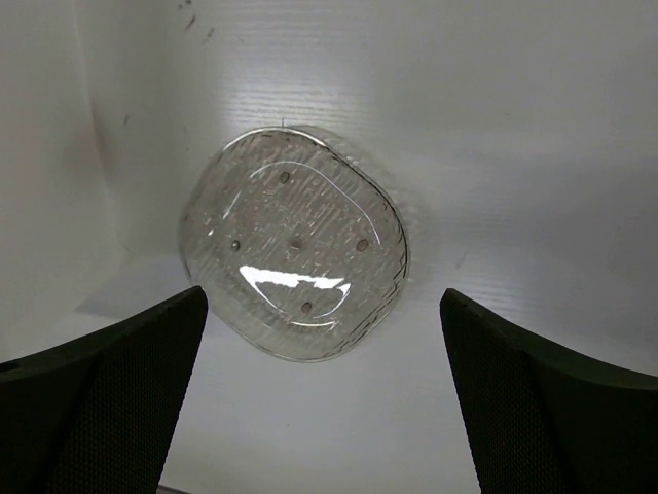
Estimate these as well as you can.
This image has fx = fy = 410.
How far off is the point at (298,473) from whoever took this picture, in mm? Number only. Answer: 335
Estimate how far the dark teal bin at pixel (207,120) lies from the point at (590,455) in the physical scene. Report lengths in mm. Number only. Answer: No dark teal bin in this image.
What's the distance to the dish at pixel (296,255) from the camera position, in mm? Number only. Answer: 270
